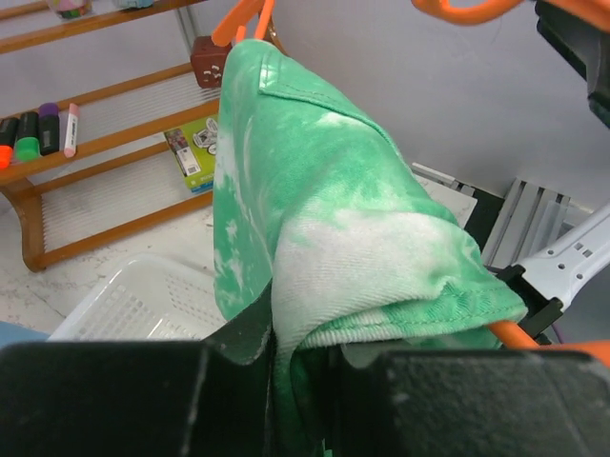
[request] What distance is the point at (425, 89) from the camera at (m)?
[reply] 0.616 m
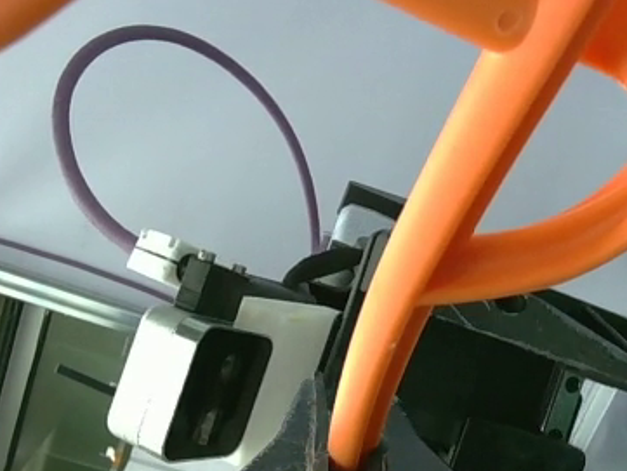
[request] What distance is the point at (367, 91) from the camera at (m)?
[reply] 0.846 m
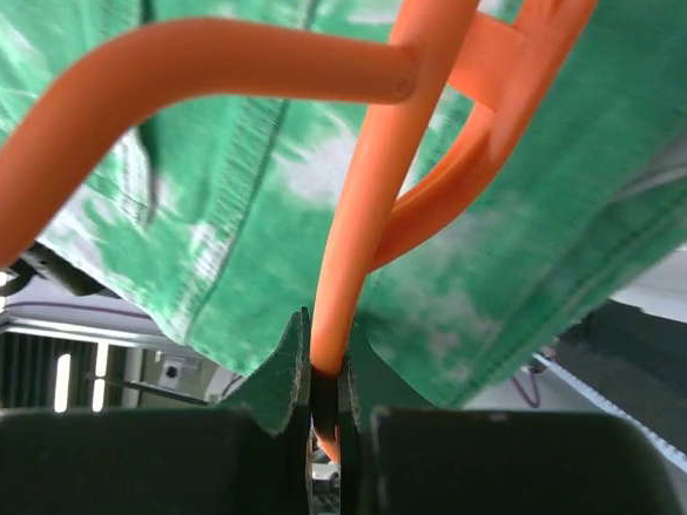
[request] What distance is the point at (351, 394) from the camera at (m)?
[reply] 0.083 m
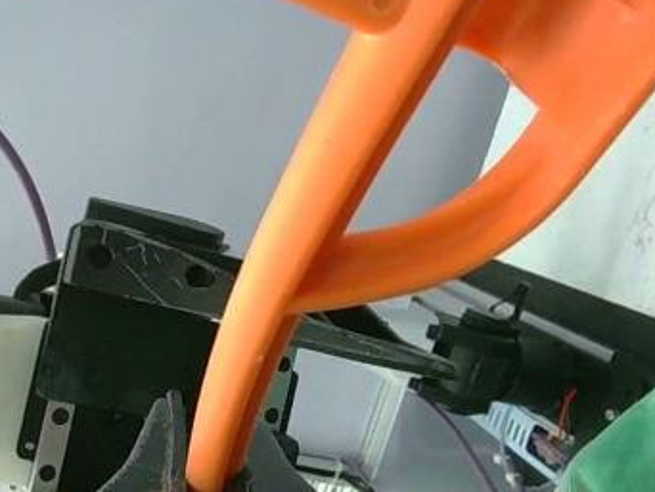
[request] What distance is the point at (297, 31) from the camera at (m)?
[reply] 0.894 m
